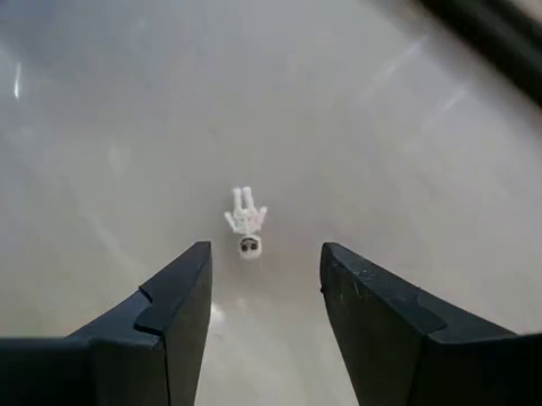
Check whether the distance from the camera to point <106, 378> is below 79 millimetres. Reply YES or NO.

YES

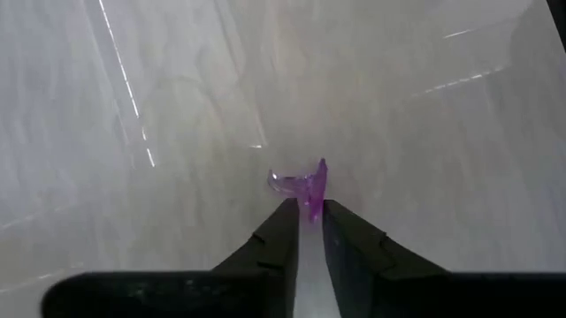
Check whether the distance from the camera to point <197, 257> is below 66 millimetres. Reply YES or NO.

NO

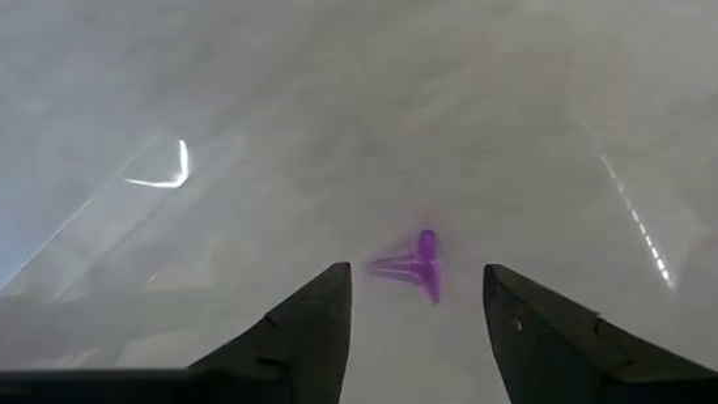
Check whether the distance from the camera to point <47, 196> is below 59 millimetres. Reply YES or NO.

NO

